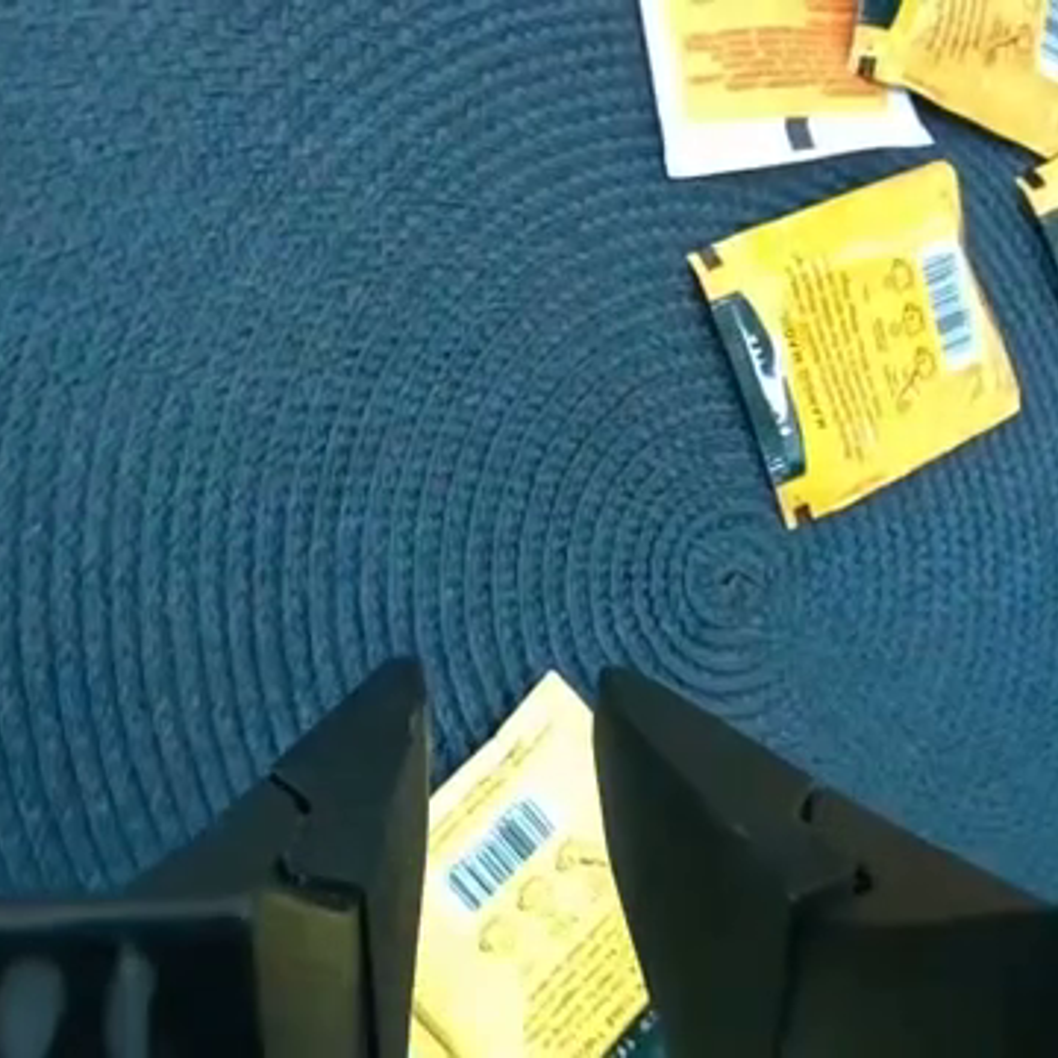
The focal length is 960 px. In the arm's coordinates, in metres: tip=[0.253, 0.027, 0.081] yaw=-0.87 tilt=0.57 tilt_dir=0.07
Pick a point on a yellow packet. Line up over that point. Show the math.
Yellow packet: at (524, 880)
Going straight down, the gripper lands at: (348, 676)
Offset right in the image ≈ 0.035 m
Offset up in the image ≈ -0.040 m
Image right, in the arm's axes = (cos(yaw), sin(yaw)) = (cos(-0.87), sin(-0.87)) = (0.645, -0.764)
Image up, in the arm's axes = (-sin(yaw), cos(yaw)) = (0.764, 0.645)
Move = offset right × image right + offset up × image up = 0.035 × (0.645, -0.764) + (-0.040) × (0.764, 0.645) = (-0.008, -0.053) m
Goal = tip + move = (0.253, 0.027) + (-0.008, -0.053) = (0.245, -0.026) m
Distance to move = √((-0.008)² + (-0.053)²) = 0.054 m
Lined up to begin with (within 0.02 m)? 0.054 ≥ 0.02, so no
